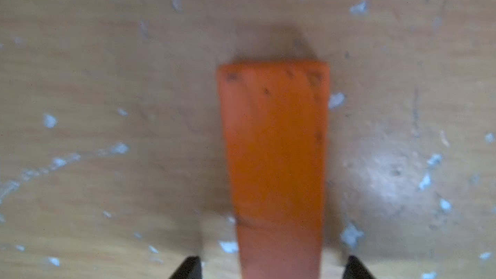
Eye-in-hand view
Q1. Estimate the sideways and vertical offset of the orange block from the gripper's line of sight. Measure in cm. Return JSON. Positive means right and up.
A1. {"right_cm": 0.1, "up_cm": 3.1}

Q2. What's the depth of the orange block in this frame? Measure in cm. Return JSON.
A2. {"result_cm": 7.9}

